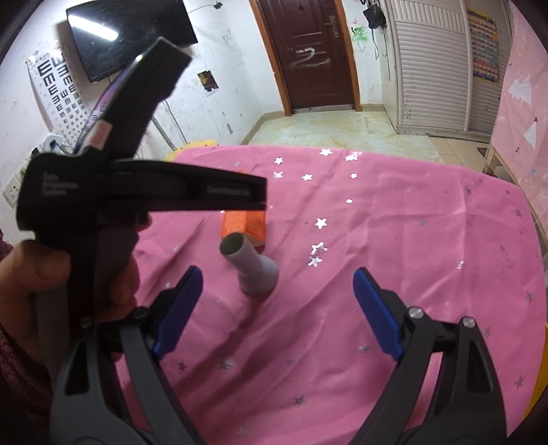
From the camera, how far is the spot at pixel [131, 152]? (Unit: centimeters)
7.1 cm

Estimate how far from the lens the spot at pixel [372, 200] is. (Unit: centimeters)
18.1 cm

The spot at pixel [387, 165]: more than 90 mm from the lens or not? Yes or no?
yes

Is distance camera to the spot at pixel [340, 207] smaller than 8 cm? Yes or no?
no

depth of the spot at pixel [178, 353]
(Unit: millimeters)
125 mm

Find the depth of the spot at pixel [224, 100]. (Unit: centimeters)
164.8 cm

